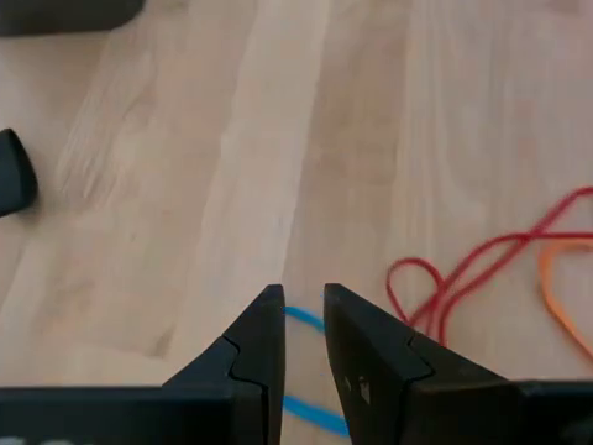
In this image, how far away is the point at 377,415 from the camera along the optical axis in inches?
2.75

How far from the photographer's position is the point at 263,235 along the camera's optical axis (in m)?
0.202

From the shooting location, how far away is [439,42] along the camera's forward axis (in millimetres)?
241

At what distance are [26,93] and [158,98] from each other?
90mm

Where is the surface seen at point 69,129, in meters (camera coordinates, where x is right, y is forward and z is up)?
(-0.136, 0.230, 0.056)

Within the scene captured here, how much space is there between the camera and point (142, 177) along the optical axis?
216 millimetres

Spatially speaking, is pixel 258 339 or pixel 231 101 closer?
pixel 258 339

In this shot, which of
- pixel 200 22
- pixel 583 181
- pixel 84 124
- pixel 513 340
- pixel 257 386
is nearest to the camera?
pixel 257 386

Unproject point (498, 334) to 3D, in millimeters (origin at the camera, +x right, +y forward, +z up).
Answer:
(88, 182, -49)

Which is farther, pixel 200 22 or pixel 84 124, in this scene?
pixel 200 22

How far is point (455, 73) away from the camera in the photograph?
232 millimetres

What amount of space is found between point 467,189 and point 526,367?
0.085 meters

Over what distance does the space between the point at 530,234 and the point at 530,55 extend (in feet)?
0.355

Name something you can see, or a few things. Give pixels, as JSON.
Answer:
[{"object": "blue band", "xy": [298, 324]}]

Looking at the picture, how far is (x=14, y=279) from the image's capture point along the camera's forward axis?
19.7cm

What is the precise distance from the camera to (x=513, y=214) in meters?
0.201

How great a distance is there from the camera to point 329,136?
8.69 inches

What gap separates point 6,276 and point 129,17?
0.581ft
